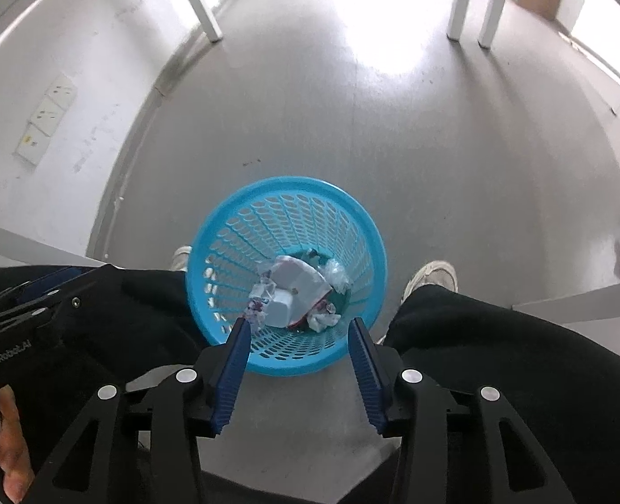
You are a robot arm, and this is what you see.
the spot at pixel (126, 312) camera distance (centimetres):
27.5
spatial distance the spot at pixel (126, 312) to the spot at pixel (414, 187) (centimetres):
61.2
spatial distance the spot at pixel (494, 128) to the spot at pixel (259, 342) (centimetres):
83.5
the spot at pixel (210, 258) to the spot at pixel (219, 92) straight line (centimetres):
67.4
the spot at pixel (494, 128) range from camera (centimetres):
61.9
the spot at pixel (259, 342) depth from viewpoint (centimetres):
39.2
distance camera to the spot at pixel (316, 349) (centimetres):
35.9
